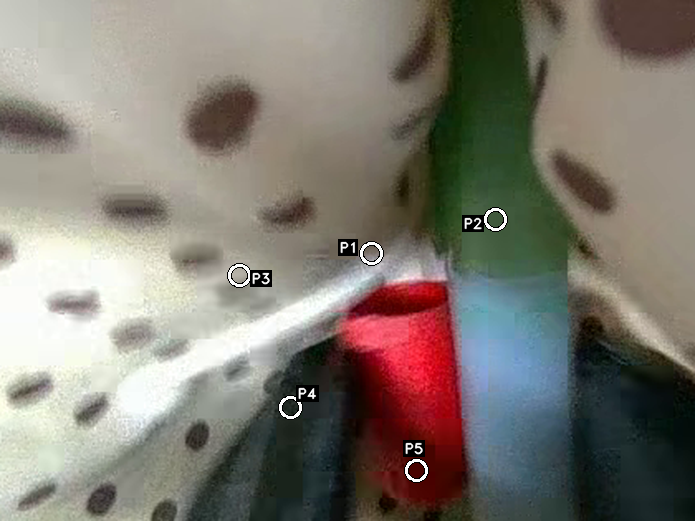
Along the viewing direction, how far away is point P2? 0.074 m
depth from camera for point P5 0.093 m
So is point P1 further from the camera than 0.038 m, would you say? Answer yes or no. yes
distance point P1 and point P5 0.032 m
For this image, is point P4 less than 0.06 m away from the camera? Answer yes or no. no
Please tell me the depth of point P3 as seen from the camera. 0.084 m
